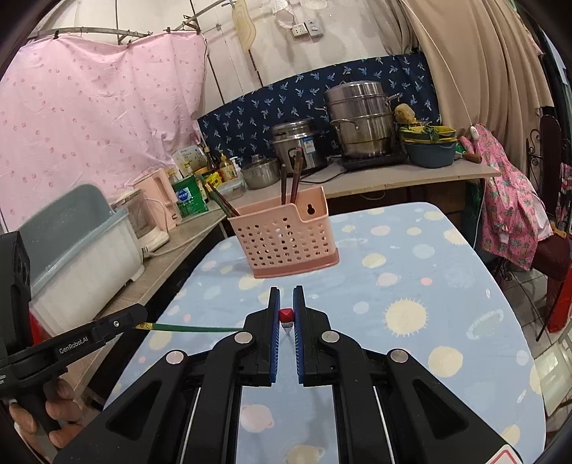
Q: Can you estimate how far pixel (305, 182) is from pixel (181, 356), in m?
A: I'd say 0.887 metres.
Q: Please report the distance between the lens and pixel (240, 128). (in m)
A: That's 1.236 metres.
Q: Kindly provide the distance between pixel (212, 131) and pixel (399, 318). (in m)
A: They're about 1.447 metres apart.
